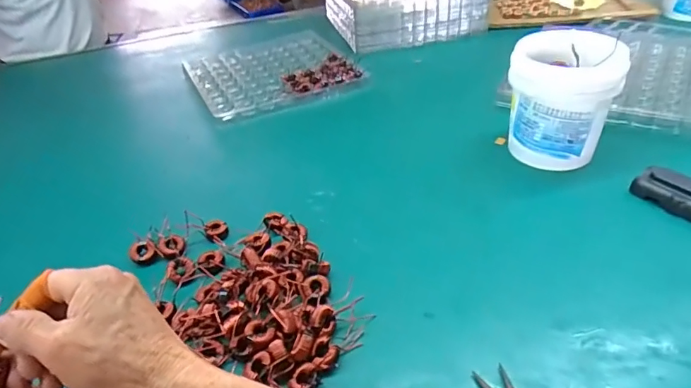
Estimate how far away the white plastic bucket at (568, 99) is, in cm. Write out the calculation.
Opposite edges: (568, 28), (568, 170)
Actual size ≈ 18.0 cm
Size in the image = 170 - 28 = 142 px
Focal length ≈ 480 px
Depth = focal length * actual size / size in the image = 480 * 18.0 / 142 = 60.8 cm
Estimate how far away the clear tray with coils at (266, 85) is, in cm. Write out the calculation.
Opposite edges: (200, 97), (351, 59)
Actual size ≈ 29.7 cm
Size in the image = sqrt((351 - 200)^2 + (97 - 59)^2) = 156 px
Depth = focal length * actual size / size in the image = 480 * 29.7 / 156 = 91.4 cm
